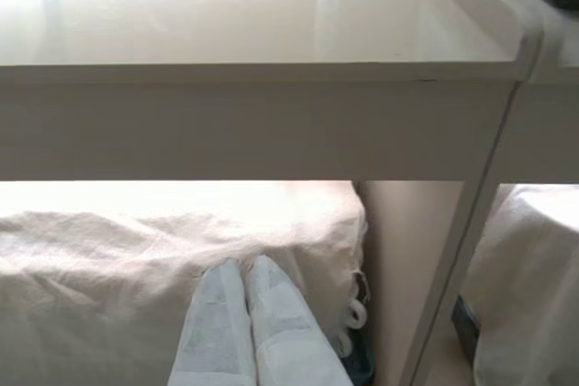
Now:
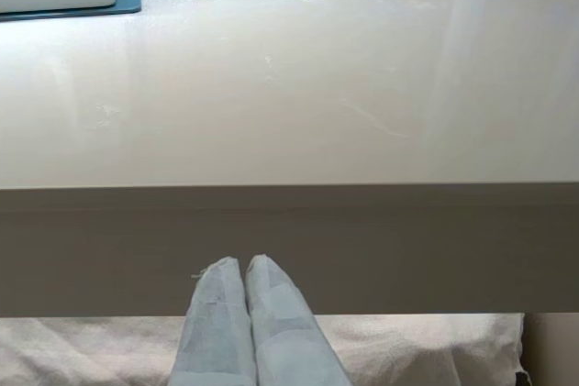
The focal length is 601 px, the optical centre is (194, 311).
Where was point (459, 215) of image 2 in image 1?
[207, 91]
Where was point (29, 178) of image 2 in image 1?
out of view
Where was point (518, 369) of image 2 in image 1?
[356, 270]
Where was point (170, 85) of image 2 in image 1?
[31, 11]
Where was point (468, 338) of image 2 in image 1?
[308, 240]
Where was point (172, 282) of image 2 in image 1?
[15, 147]
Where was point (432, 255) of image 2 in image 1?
[198, 125]
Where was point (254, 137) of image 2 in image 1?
[73, 40]
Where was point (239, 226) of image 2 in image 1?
[54, 99]
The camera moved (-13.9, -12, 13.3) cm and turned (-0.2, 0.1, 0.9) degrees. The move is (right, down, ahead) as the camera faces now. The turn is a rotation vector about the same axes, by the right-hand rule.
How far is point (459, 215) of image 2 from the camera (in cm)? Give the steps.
Match in image 1: (207, 91)
Lens distortion: small
Corrected for the turn = (207, 91) rotated by (0.2, -0.1, -0.9) degrees = (202, 88)
Disparity in x = 202 − 459 = -257 px
Pixels from centre = 202 − 194 = 8 px
Depth = (focal length × move right − pixels from centre × move ahead) / disparity = (601 × (-13.9) − 8 × 13.3) / (-257) = (-8353.9 − 106.4) / (-257) = -8460.3 / (-257) = 32.9 cm
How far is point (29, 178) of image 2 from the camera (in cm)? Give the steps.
Match in image 1: out of view, so can't triangulate
Estimated depth ≈ 33.2 cm
